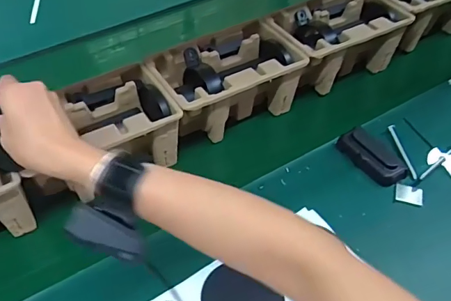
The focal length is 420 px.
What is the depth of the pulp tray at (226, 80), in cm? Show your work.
Opposite edges: (180, 107), (304, 53)
True size ~ 22.4 cm
Apparent size = sqrt((304 - 180)**2 + (107 - 53)**2) = 135 px
Depth = focal length * true size / apparent size = 420 * 22.4 / 135 = 69.7 cm
